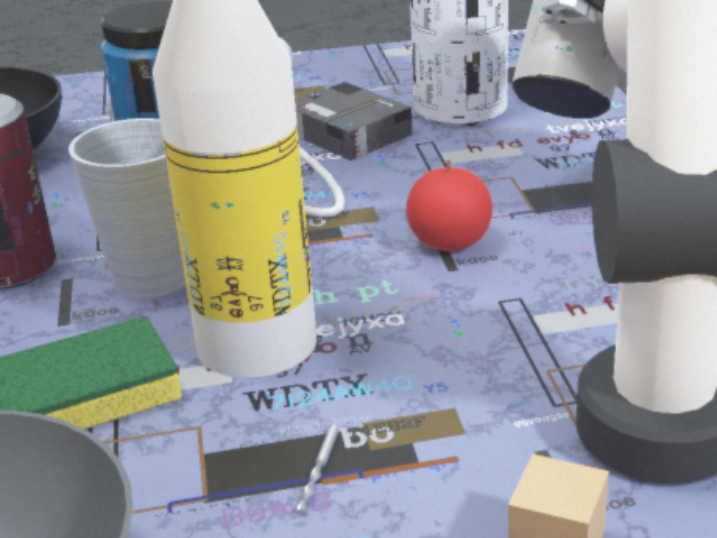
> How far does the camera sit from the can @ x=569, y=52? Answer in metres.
0.800
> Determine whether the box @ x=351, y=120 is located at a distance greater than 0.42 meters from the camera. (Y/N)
Y
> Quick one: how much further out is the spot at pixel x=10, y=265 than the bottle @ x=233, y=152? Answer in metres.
0.174
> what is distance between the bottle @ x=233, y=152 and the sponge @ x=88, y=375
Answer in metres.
0.159
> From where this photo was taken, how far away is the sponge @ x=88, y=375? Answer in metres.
0.678
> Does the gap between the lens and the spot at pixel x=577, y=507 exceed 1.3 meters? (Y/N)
N
